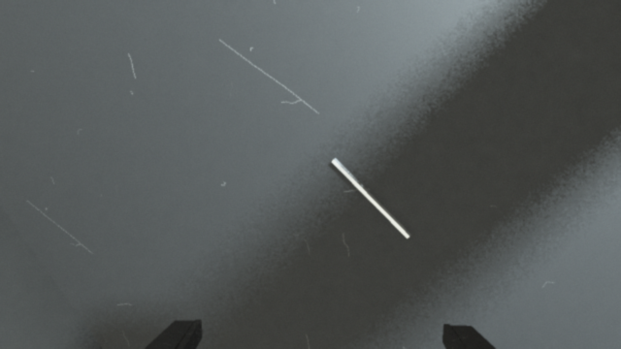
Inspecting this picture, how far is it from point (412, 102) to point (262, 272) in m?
0.16

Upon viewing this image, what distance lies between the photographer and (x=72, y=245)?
0.28 metres

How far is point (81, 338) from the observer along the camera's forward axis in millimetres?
467

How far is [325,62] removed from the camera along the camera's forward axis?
18.6 cm

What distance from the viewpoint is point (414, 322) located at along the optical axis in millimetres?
215

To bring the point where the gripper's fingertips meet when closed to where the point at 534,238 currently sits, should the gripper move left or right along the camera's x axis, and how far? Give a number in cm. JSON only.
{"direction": "right", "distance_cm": 12.6}

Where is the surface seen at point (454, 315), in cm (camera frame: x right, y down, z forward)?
(9.5, 9.3, 20.6)

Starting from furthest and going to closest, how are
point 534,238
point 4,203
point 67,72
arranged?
point 4,203, point 67,72, point 534,238

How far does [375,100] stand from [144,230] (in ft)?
0.69

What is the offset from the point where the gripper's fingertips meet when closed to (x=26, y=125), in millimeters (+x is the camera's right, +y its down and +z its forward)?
(-241, -95, 153)

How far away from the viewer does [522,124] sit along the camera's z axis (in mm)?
168

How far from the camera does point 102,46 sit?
0.22 metres

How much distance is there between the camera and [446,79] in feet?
0.56

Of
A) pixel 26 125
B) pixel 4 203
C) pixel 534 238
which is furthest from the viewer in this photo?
pixel 4 203

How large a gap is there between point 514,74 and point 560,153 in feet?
0.16

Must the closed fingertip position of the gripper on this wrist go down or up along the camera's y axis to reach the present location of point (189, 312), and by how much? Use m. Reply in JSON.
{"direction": "down", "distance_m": 0.065}

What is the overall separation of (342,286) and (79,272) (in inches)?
9.81

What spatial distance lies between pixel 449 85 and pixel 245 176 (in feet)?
0.46

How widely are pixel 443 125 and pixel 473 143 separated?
0.02 meters

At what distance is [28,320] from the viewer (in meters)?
0.43

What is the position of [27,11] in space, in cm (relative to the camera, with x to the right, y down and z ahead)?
(-21.0, -12.1, 23.1)

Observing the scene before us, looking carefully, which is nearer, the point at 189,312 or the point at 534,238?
the point at 534,238

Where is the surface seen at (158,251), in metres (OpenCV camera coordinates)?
(-0.126, 0.064, 0.259)

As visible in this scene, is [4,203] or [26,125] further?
[4,203]

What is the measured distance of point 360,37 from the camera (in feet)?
0.58

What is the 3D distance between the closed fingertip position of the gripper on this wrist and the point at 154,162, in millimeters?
188
